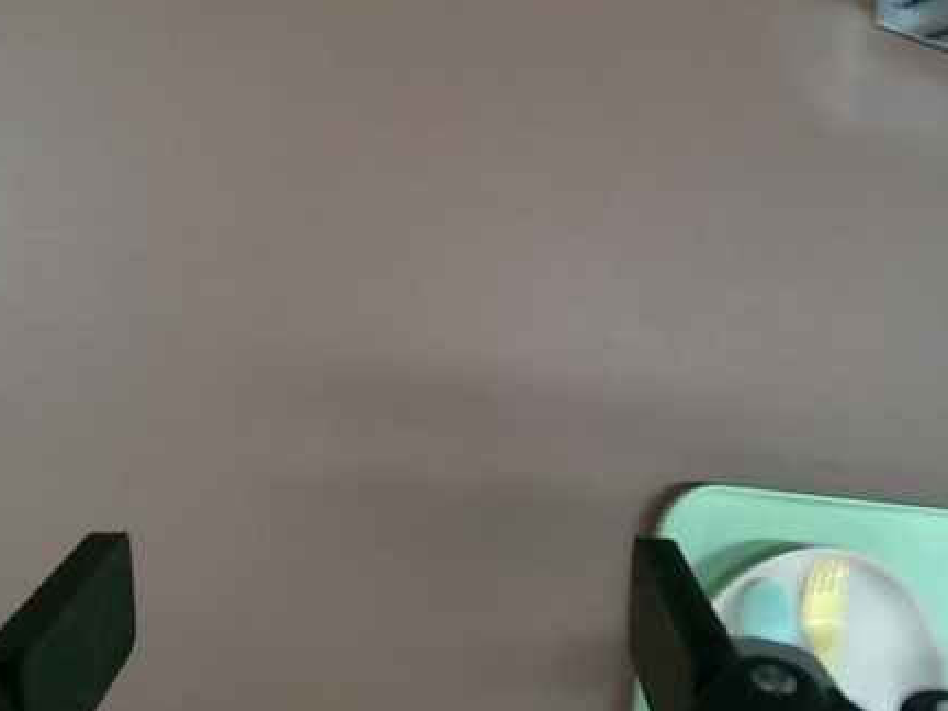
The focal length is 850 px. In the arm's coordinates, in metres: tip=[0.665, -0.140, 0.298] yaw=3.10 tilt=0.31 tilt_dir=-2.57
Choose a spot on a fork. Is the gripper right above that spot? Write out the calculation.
Fork: pixel (826, 591)
Spot straight below the gripper: (277, 440)
Error right in the image ≈ 0.326 m
Error up in the image ≈ -0.107 m
Image right, in the arm's axes = (cos(yaw), sin(yaw)) = (cos(3.10), sin(3.10)) = (-0.999, 0.042)
Image up, in the arm's axes = (-sin(yaw), cos(yaw)) = (-0.042, -0.999)
Move = error right × image right + error up × image up = 0.326 × (-0.999, 0.042) + (-0.107) × (-0.042, -0.999) = (-0.321, 0.121) m
New position = tip + move = (0.665, -0.140) + (-0.321, 0.121) = (0.344, -0.019) m
Length of the move = √((-0.321)² + 0.121²) = 0.343 m
Lined up (within 0.02 m)? 0.343 ≥ 0.02, so no
